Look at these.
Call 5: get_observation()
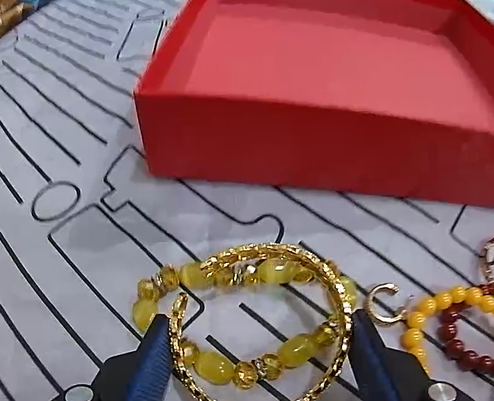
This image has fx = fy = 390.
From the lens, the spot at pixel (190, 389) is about 11.7 cm away.
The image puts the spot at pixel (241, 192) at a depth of 18.1 cm.
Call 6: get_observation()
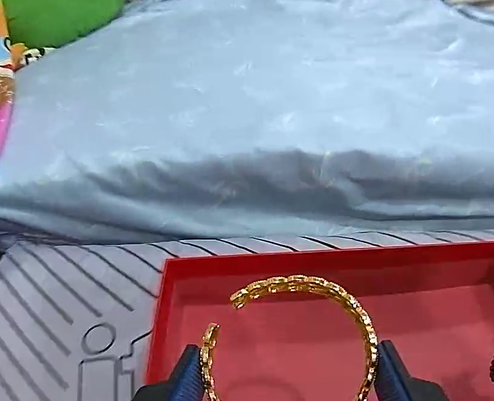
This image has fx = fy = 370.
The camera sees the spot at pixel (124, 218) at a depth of 34.9 cm.
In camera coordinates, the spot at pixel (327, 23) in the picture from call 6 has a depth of 67.6 cm.
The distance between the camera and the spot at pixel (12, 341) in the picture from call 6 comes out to 23.7 cm.
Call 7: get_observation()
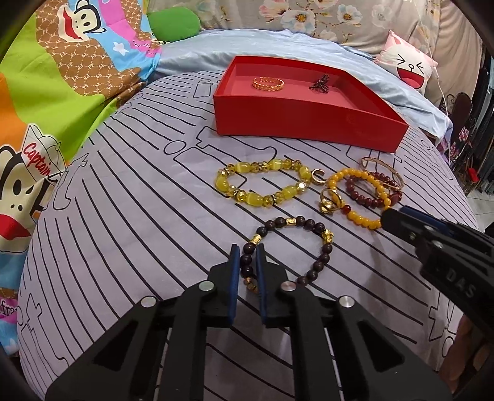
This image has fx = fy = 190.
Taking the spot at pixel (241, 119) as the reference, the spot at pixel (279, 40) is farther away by 45.5 cm.
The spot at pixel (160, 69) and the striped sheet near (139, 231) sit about 50.3 cm from each other.
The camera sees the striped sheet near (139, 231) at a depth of 13.4 cm.
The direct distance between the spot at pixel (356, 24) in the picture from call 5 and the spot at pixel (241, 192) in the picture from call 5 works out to 23.8 cm.
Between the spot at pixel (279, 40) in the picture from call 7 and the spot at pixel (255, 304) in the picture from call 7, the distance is 98.2 cm.
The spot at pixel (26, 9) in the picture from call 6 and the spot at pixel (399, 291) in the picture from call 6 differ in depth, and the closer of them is the spot at pixel (399, 291) in the picture from call 6.
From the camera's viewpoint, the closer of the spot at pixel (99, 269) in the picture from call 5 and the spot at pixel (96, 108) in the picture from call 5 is the spot at pixel (99, 269) in the picture from call 5.
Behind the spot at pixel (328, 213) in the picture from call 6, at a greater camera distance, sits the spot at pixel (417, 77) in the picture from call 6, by 10.5 cm.
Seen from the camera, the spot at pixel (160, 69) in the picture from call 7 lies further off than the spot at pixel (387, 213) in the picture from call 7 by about 28.6 cm.
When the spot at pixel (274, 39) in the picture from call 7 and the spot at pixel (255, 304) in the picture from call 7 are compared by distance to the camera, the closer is the spot at pixel (255, 304) in the picture from call 7.
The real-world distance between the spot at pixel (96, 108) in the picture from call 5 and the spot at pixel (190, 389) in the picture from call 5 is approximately 17.7 cm.
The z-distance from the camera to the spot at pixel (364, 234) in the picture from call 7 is 13.8 cm.
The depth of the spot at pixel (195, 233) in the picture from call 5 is 16.5 cm.
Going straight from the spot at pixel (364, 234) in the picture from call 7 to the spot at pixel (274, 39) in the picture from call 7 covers 91.0 cm.
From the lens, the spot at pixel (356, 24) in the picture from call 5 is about 32.2 cm away.
